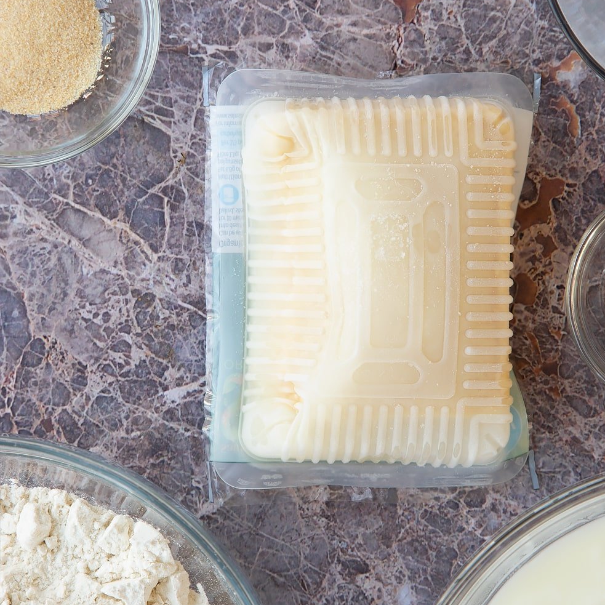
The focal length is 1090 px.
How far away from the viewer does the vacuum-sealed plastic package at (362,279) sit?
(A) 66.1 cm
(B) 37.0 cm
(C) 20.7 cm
(B) 37.0 cm
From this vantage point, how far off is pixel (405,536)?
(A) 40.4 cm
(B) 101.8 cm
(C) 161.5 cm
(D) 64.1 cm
(A) 40.4 cm
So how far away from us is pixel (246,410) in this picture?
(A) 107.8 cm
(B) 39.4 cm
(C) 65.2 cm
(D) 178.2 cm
(B) 39.4 cm
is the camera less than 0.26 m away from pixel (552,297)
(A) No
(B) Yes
(A) No
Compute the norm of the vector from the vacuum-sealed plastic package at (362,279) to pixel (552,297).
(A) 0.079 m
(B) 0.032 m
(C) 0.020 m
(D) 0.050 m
(A) 0.079 m
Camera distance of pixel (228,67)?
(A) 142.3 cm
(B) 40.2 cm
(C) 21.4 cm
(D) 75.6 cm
(B) 40.2 cm
